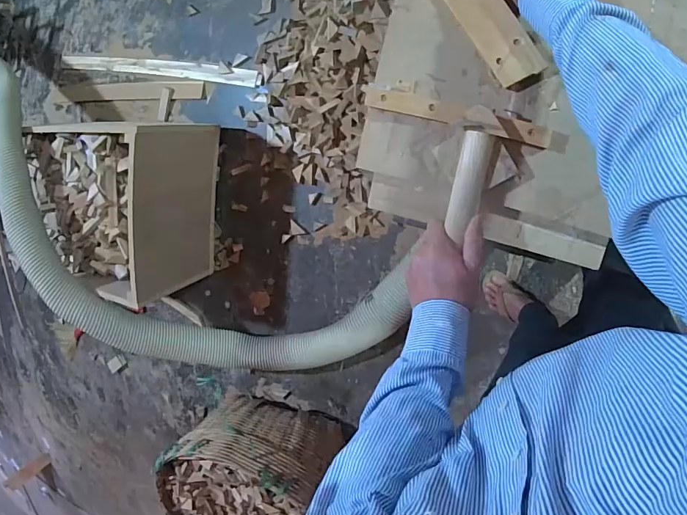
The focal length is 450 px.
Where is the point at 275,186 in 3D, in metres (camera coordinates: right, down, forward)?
(-0.248, -0.252, 1.594)

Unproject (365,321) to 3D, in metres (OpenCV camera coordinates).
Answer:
(0.073, 0.219, 1.559)

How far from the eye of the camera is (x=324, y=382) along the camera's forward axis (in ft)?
5.733

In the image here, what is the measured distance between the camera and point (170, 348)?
1.997 meters

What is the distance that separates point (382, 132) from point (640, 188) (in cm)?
37.2

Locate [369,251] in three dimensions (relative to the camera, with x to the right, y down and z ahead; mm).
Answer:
(88, -19, 1557)

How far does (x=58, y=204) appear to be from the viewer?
4.622 feet

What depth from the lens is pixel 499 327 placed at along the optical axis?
1.489 meters

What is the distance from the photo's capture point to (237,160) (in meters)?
1.580

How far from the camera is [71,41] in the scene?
1.953 m

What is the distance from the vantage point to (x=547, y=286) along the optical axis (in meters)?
1.353

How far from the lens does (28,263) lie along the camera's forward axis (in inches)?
48.56

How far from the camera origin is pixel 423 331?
526 mm
